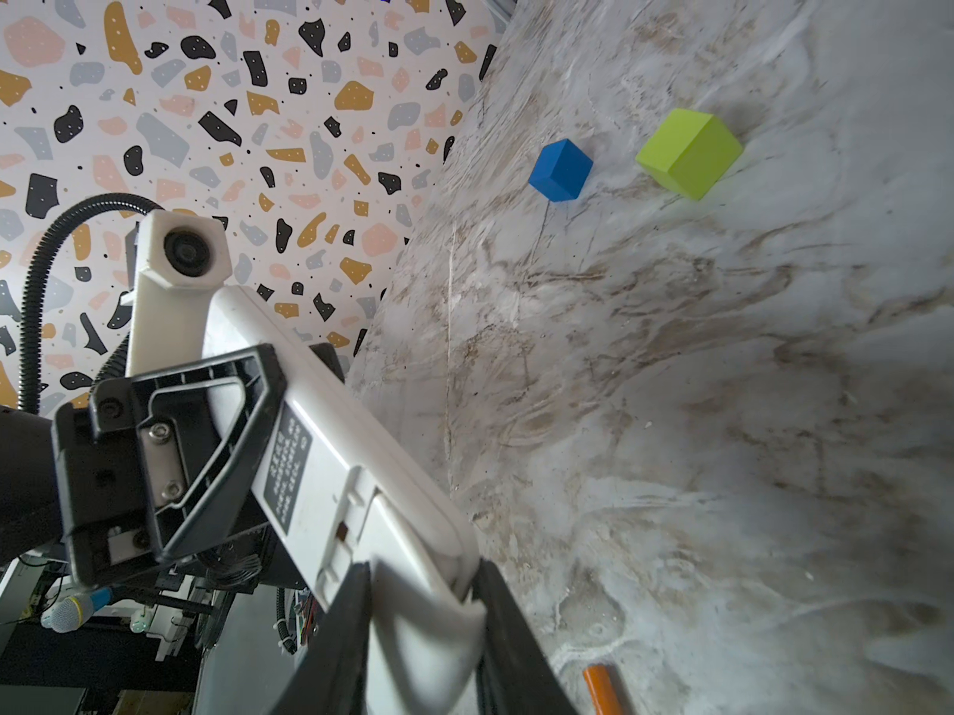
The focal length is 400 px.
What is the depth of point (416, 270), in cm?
57.2
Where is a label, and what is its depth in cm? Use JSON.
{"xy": [294, 438], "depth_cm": 11.7}
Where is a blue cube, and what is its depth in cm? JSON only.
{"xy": [560, 172], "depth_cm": 30.1}
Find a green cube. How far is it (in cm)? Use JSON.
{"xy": [691, 150], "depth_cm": 20.2}
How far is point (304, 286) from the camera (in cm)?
69.6
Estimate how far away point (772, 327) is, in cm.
16.7
